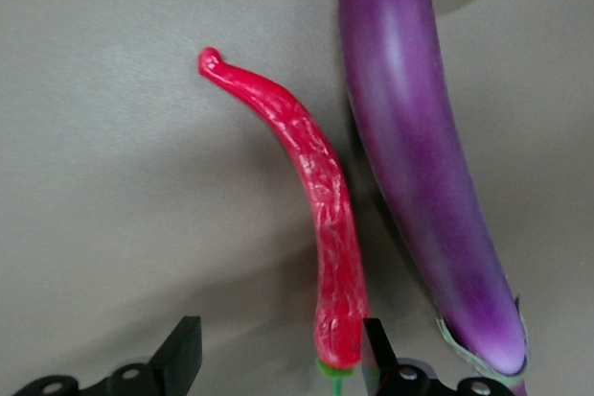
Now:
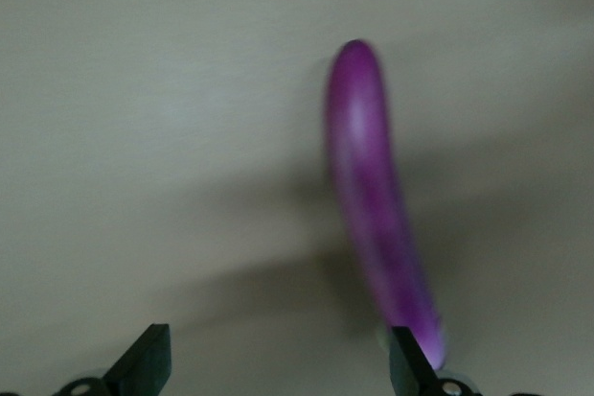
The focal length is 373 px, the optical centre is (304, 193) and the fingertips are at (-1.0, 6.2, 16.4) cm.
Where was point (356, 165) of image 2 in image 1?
[396, 104]
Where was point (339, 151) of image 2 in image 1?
[371, 85]
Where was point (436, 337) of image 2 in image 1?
[520, 325]
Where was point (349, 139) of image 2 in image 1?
[384, 65]
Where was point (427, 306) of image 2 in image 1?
[504, 289]
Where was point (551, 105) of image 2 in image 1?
out of view
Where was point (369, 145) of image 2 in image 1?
[414, 69]
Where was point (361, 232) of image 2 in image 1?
[407, 205]
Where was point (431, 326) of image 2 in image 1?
[512, 313]
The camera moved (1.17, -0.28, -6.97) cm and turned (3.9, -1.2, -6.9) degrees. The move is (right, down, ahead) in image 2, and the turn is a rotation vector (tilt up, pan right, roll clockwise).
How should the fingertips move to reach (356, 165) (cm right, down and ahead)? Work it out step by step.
Match in image 1: (396, 104)
Lens distortion: small
Corrected for the turn = (396, 104) rotated by (-3.9, 1.2, 6.9) degrees = (412, 142)
Parallax in x = 412 - 356 = 56 px
Pixels from centre = 412 - 304 = 108 px
Depth = (focal length * move right - pixels from centre * move ahead) / parallax = (373 * 1.17 - 108 * (-6.97)) / 56 = (436.41 - (-752.76)) / 56 = 1189.17 / 56 = 21.2 cm
Right of the camera = (x - centre x) * depth / focal length = (356 - 304) * 21.2 / 373 = 3.0 cm
Down from the camera = (y - centre y) * depth / focal length = (165 - 193) * 21.2 / 373 = -1.6 cm
Offset = (right, down, depth) - fingertips = (3.0, -1.6, 21.2) - (-1.0, 6.2, 16.4) = (4.0, -7.8, 4.8) cm
Would the fingertips close on that exact spot? no
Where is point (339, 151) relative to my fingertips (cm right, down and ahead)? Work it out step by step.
Match in image 1: (371, 85)
Lens distortion: small
Corrected for the turn = (371, 85) rotated by (-3.9, 1.2, 6.9) degrees = (389, 121)
Parallax in x = 389 - 339 = 50 px
Pixels from centre = 389 - 304 = 85 px
Depth = (focal length * move right - pixels from centre * move ahead) / parallax = (373 * 1.17 - 85 * (-6.97)) / 50 = (436.41 - (-592.45)) / 50 = 1028.86 / 50 = 20.6 cm
Right of the camera = (x - centre x) * depth / focal length = (339 - 304) * 20.6 / 373 = 1.9 cm
Down from the camera = (y - centre y) * depth / focal length = (151 - 193) * 20.6 / 373 = -2.3 cm
Offset = (right, down, depth) - fingertips = (1.9, -2.3, 20.6) - (-1.0, 6.2, 16.4) = (2.9, -8.5, 4.2) cm
Would the fingertips close on that exact spot? no
